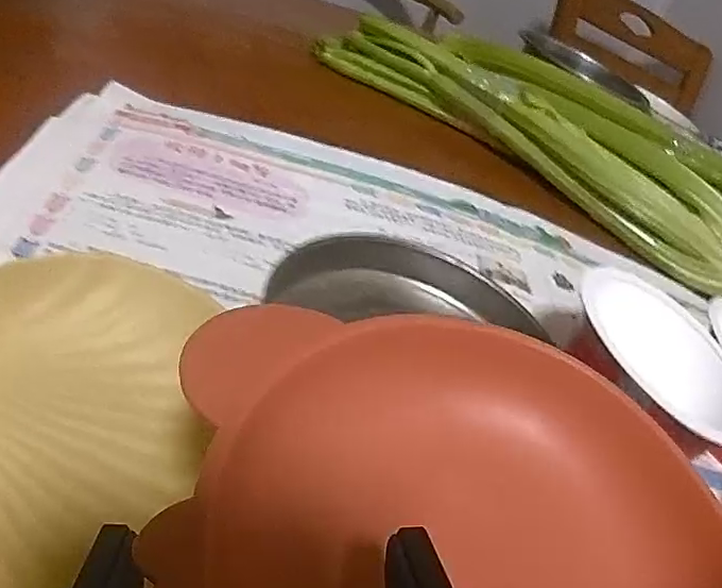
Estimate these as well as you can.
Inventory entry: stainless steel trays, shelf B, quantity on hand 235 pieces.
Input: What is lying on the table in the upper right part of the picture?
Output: It is a bunch of green celery.
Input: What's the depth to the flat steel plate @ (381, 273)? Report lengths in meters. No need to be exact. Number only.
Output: 0.32
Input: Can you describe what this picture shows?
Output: A gripper is over a wooden table that holds an orange-red plate with rounded ears, a yellow ridged dish, a metal dish, a white bowl, printed paper and a bunch of celery, with a wooden chair behind.
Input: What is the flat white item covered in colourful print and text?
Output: It is a printed paper, like a newspaper, spread on the table.
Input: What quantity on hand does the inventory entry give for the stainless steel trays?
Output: The entry gives a quantity of 235 pieces.
